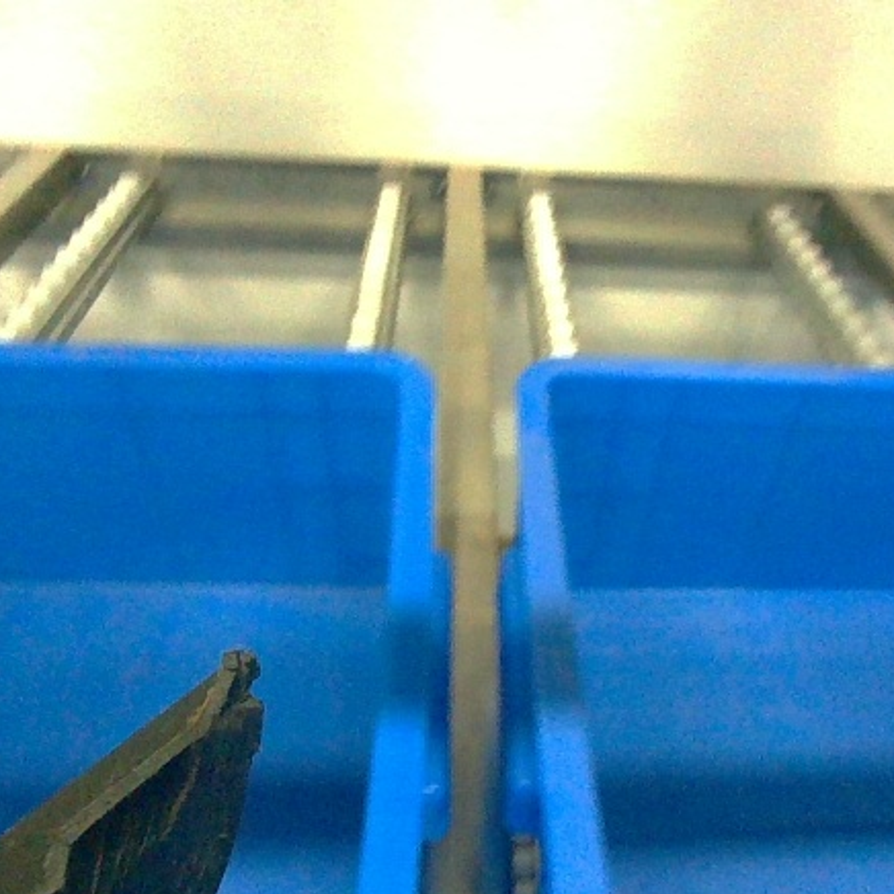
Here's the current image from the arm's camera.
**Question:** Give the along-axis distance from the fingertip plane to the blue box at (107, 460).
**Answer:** 28.5 centimetres

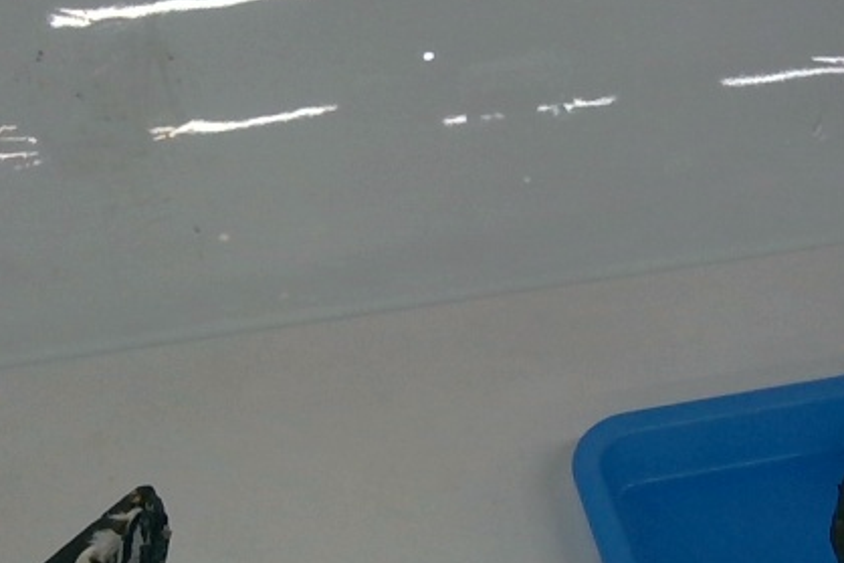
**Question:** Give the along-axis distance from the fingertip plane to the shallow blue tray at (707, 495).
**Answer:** 23.2 centimetres

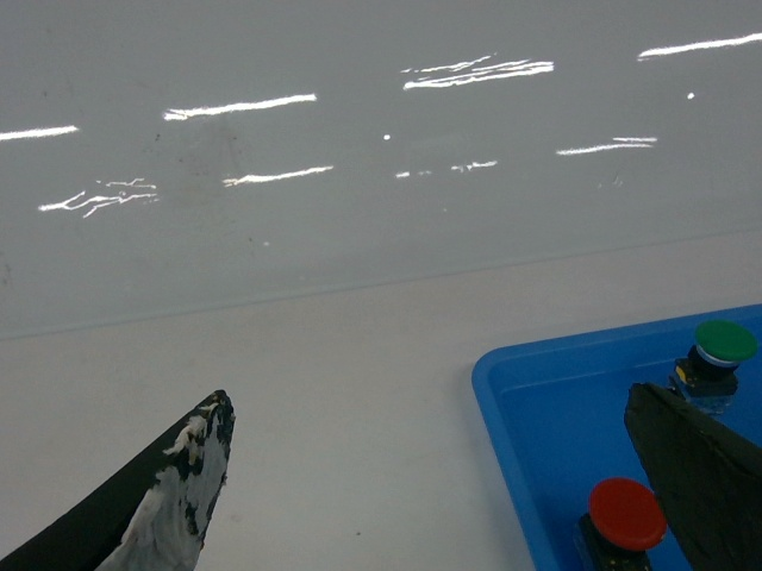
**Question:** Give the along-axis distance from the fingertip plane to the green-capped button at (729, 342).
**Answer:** 20.0 centimetres

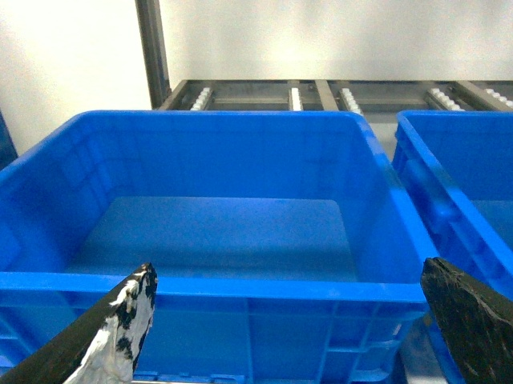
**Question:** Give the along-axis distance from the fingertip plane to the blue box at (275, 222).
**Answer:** 35.3 centimetres

